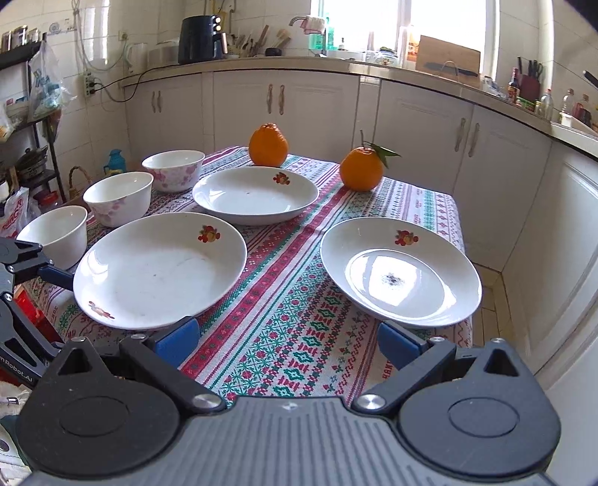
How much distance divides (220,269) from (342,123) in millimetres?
1026

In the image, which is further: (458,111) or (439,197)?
(458,111)

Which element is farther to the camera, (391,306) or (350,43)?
(350,43)

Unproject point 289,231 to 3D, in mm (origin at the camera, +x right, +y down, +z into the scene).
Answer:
(0, -32, 362)

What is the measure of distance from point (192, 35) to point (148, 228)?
1.448 m

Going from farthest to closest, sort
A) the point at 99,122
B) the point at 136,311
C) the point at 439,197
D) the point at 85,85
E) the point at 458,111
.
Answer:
the point at 99,122 → the point at 85,85 → the point at 458,111 → the point at 439,197 → the point at 136,311

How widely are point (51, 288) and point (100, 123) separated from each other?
1.793 m

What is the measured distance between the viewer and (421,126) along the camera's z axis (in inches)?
36.56

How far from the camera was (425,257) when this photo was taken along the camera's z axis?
0.316 metres

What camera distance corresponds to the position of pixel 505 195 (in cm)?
88.1

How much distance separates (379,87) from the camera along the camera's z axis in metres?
0.917

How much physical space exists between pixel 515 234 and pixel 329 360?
121.5 cm

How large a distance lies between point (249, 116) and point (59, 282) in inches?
49.17

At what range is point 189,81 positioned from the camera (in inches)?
49.00

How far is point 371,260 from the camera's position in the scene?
318mm

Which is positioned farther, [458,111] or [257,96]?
[257,96]

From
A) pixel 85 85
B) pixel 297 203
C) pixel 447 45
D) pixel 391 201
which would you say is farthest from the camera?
pixel 85 85

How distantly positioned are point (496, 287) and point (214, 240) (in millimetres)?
1300

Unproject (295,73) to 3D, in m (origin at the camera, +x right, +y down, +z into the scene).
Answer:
(0.026, -0.797, 1.023)

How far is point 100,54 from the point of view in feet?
3.736

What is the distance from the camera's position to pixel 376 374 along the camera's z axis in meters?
0.200

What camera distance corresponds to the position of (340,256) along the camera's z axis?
303mm

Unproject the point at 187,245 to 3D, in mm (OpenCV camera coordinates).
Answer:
(-119, -13, 312)
